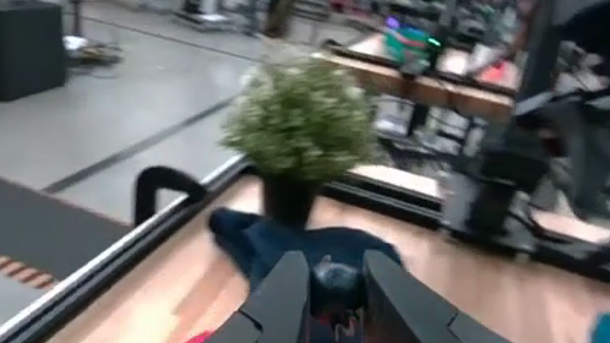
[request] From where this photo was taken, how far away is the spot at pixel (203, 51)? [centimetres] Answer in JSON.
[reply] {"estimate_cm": 513.3}
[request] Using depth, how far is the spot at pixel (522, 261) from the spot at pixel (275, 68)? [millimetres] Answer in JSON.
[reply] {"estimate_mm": 423}
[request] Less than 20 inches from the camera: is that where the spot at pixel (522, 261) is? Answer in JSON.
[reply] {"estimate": false}
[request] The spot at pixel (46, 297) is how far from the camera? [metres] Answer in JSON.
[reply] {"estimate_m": 0.411}
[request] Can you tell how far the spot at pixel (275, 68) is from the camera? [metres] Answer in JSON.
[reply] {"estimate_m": 0.534}
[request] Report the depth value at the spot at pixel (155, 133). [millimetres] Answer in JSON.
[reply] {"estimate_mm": 2968}
